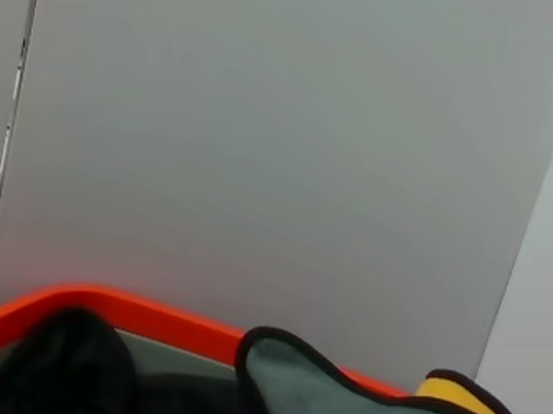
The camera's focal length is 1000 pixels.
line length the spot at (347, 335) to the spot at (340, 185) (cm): 13.1
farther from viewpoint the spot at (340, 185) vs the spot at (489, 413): spot at (340, 185)
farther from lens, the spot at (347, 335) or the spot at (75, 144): spot at (347, 335)
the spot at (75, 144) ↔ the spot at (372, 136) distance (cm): 21.0
